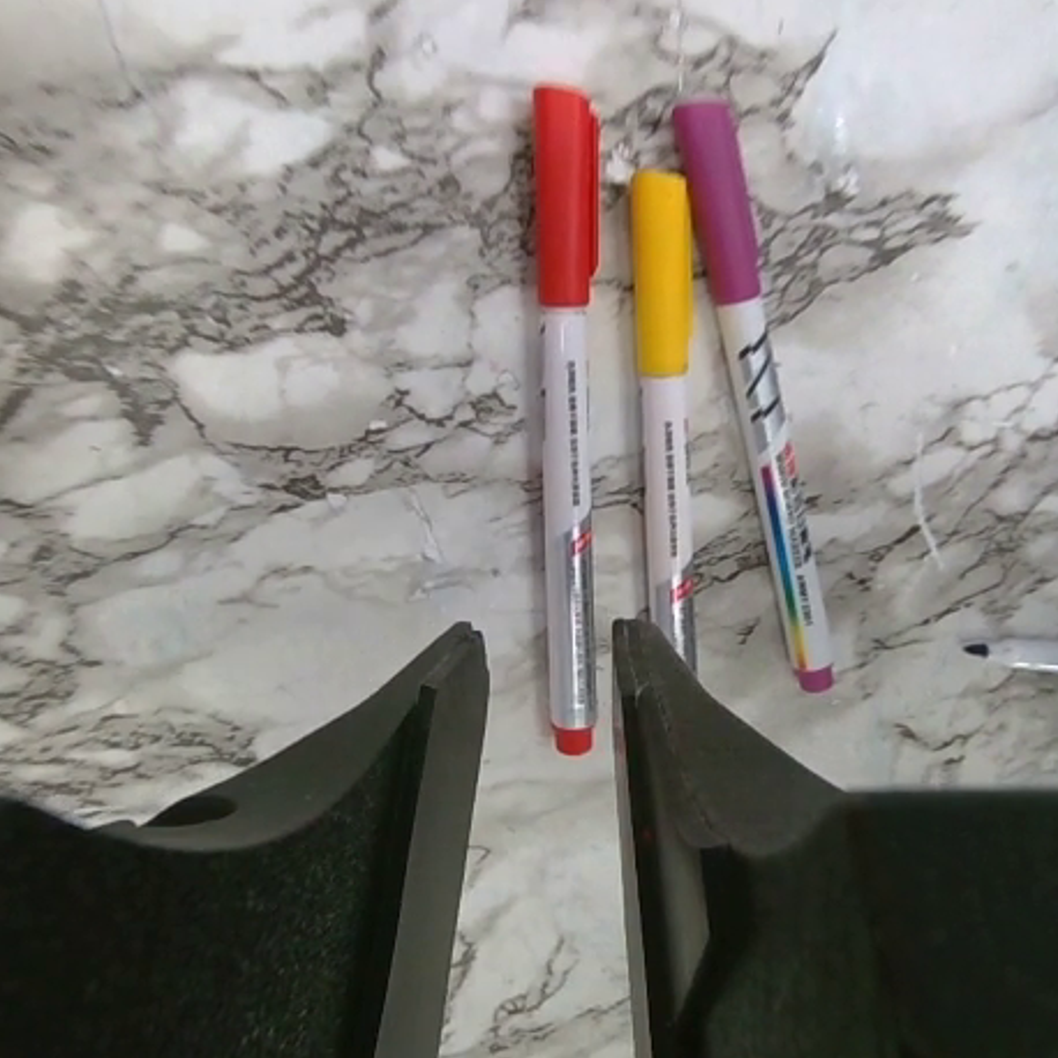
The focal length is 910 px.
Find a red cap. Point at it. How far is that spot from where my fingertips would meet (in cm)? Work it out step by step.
Where the fingertips would meet: at (546, 640), depth ≈ 14.9 cm
Red cap: at (564, 116), depth ≈ 17.4 cm
Ahead = object depth - fingertip depth = 17.4 - 14.9 = 2.5 cm
Right of the fingertips ≈ 0.2 cm
Down from the fingertips ≈ -9.8 cm
Straight-line distance = sqrt(ahead^2 + right^2 + down^2) = sqrt(2.5^2 + 0.2^2 + (-9.8)^2) = 10.1 cm
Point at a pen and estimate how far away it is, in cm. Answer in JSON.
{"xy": [703, 121], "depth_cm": 18.4}
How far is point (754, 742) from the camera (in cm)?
9.3
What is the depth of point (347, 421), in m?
0.184
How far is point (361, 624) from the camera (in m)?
0.195
